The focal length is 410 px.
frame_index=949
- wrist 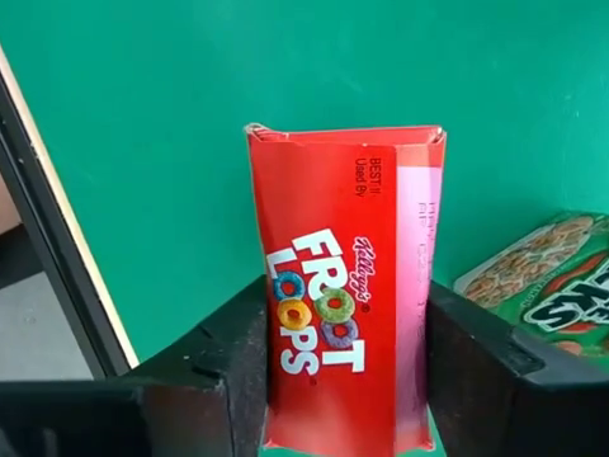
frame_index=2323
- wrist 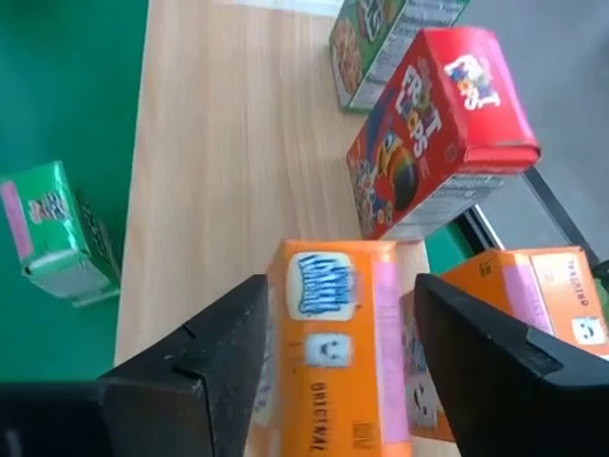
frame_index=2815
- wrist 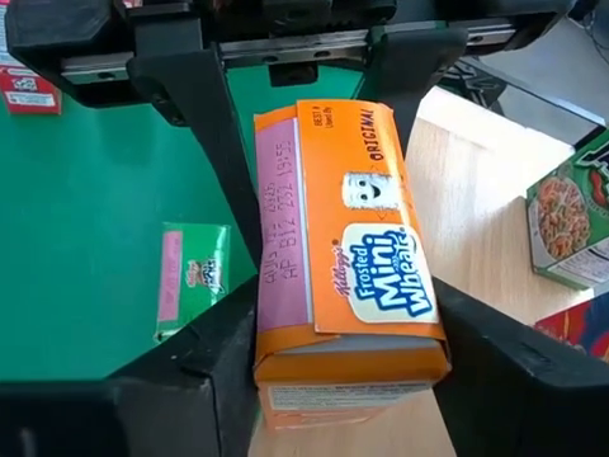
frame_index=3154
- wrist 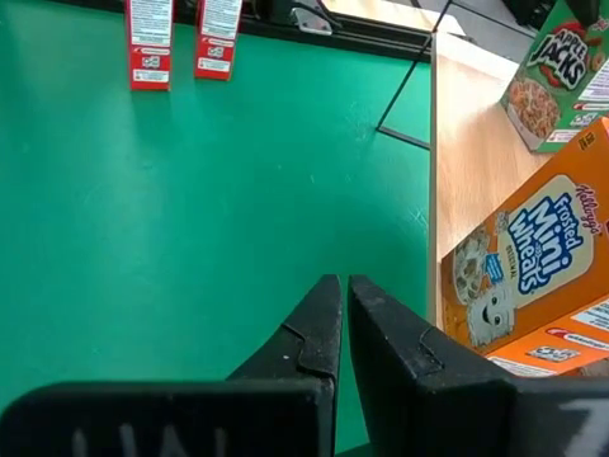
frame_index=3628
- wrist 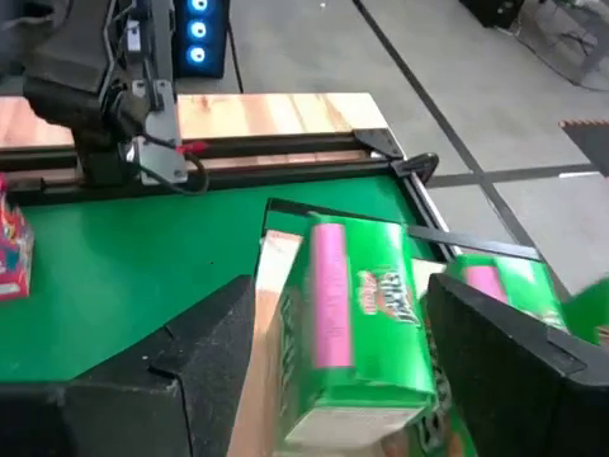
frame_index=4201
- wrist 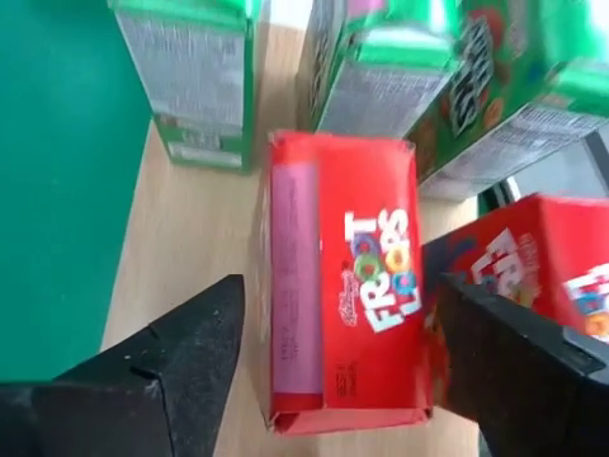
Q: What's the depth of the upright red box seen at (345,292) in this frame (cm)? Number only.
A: 9.6
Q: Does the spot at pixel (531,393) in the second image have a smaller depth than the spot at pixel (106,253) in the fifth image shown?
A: Yes.
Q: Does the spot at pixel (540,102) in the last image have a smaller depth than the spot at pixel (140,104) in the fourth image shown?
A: Yes.
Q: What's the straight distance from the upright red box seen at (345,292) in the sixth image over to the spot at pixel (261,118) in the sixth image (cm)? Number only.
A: 16.7
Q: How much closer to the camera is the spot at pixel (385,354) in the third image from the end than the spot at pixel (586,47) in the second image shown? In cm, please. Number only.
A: 194.5
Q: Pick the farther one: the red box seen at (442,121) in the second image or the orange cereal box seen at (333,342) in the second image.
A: red box
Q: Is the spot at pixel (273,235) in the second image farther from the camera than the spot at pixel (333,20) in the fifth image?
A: No.
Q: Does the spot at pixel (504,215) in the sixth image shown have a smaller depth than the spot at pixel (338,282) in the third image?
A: No.
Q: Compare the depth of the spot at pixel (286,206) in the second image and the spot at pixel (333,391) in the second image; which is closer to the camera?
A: spot at pixel (333,391) in the second image
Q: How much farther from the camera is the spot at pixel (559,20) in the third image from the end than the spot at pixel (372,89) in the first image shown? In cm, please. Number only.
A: 11.5
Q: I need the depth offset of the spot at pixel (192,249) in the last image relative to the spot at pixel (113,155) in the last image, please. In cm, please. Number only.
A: -15.4
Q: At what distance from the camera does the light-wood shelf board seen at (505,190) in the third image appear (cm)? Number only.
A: 30.5
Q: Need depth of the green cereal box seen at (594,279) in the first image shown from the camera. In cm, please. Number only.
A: 14.1
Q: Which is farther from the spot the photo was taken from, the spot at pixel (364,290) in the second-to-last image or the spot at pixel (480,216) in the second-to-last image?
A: spot at pixel (480,216) in the second-to-last image
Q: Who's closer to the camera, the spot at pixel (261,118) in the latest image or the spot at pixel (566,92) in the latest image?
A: spot at pixel (566,92) in the latest image
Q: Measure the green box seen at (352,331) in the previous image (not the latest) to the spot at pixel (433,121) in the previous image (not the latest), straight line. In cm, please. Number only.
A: 221.7
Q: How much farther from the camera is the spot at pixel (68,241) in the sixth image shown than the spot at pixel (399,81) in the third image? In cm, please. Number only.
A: 20.9
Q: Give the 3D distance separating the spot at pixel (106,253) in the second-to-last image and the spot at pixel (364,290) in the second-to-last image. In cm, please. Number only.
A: 36.4
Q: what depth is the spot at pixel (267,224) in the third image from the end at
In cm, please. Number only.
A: 41.3
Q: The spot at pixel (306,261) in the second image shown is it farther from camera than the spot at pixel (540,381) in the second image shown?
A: Yes.
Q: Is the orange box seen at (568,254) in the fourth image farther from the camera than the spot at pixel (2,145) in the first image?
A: No.
